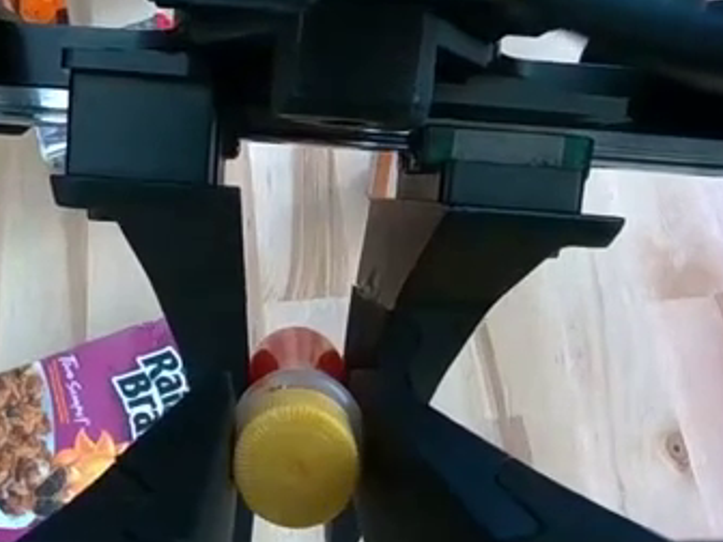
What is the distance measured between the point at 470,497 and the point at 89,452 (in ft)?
0.772

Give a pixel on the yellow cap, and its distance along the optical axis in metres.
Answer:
(295,452), 0.085 metres

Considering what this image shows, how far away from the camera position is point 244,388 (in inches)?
4.78

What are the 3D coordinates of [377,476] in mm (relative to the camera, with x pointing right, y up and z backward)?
(2, -26, -90)

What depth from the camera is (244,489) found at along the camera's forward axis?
84 millimetres

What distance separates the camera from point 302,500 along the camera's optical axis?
0.085 meters

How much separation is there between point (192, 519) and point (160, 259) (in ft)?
0.187

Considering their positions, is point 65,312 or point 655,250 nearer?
point 65,312

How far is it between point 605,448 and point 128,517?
0.964ft

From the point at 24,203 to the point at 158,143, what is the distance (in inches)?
11.38

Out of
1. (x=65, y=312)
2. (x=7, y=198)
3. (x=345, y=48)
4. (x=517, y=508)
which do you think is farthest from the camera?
(x=7, y=198)

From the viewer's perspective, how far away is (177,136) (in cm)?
10.5

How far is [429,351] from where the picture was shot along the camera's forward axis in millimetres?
123

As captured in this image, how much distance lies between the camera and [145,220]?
0.104 meters

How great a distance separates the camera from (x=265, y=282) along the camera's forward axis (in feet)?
1.124

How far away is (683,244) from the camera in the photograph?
0.361 m

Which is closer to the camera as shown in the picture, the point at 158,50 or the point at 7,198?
the point at 158,50

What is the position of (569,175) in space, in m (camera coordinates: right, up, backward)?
(0.032, 0.015, -0.118)
